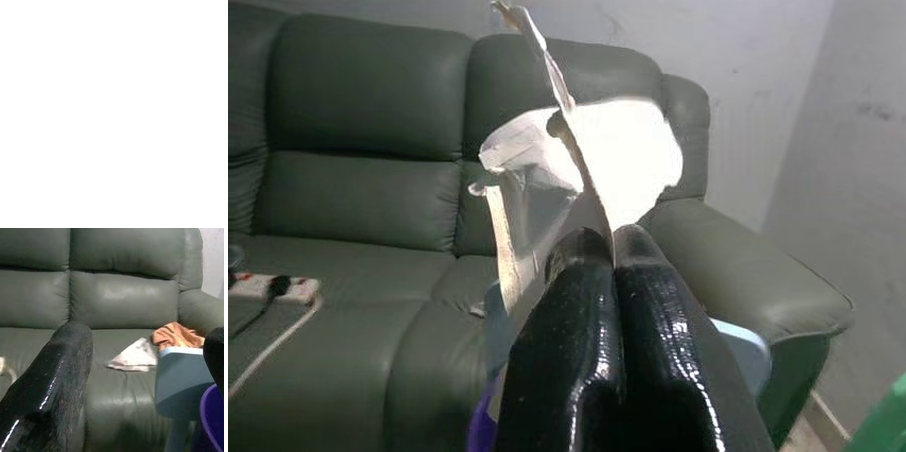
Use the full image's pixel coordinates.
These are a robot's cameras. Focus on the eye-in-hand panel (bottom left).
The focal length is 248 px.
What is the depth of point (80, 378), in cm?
7.9
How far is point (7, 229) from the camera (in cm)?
88.4
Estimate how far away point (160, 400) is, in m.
0.604
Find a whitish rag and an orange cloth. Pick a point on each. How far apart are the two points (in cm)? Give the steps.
Whitish rag: at (132, 357), depth: about 85.9 cm
Orange cloth: at (176, 335), depth: about 97.7 cm
Gap in the image plane: about 18.7 cm
Depth gap = 97.7 - 85.9 = 11.8 cm
Straight-line distance = sqrt(gap in the image plane^2 + depth gap^2) = sqrt(18.7^2 + 11.8^2) = 22.1 cm
